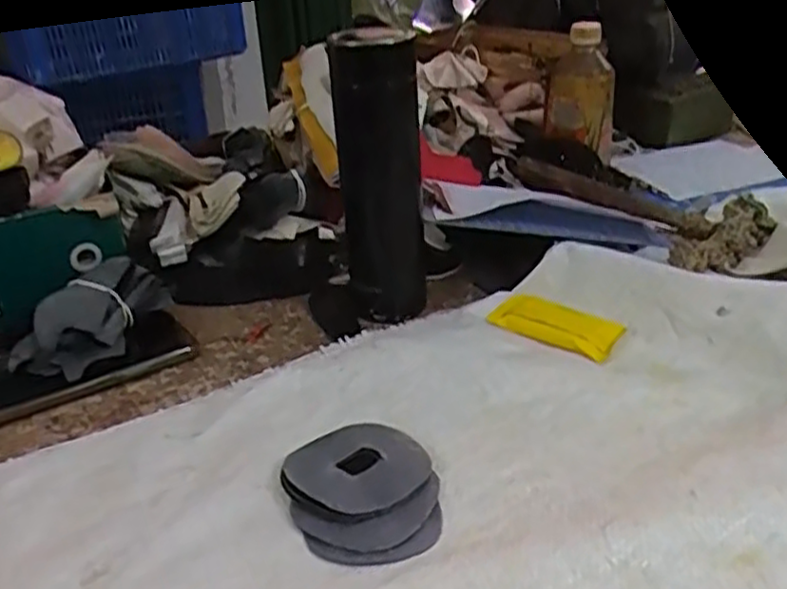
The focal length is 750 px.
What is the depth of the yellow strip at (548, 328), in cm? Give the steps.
Edges: (499, 304), (614, 344)
Physical size ~ 9.5 cm
Size in pixels = sqrt((614 - 499)**2 + (344 - 304)**2) = 122 px
Depth = focal length * physical size / size in pixels = 750 * 9.5 / 122 = 58.4 cm
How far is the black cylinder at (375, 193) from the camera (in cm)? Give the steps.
Edges: (370, 27), (388, 324)
Physical size ~ 24.1 cm
Size in pixels = sqrt((388 - 370)**2 + (324 - 27)**2) = 298 px
Depth = focal length * physical size / size in pixels = 750 * 24.1 / 298 = 60.7 cm
